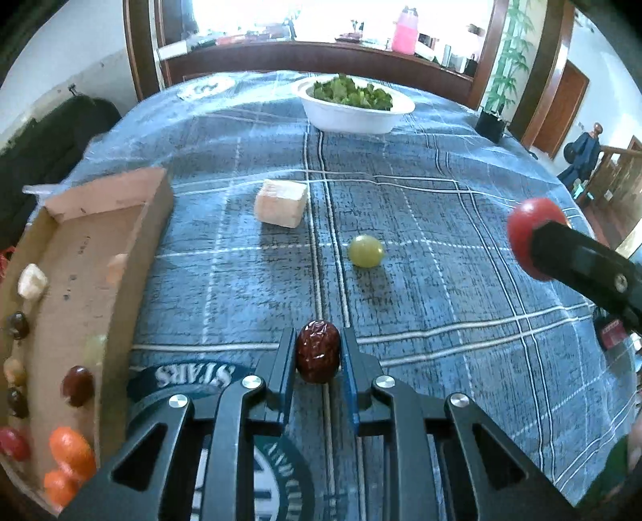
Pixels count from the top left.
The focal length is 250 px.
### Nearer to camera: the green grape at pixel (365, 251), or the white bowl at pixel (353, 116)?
The green grape

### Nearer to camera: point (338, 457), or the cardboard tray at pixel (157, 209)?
Point (338, 457)

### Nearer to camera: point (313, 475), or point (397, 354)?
Point (313, 475)

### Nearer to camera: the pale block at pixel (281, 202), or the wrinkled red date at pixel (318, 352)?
The wrinkled red date

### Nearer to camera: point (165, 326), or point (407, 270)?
Point (165, 326)

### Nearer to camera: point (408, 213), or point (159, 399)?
Point (159, 399)

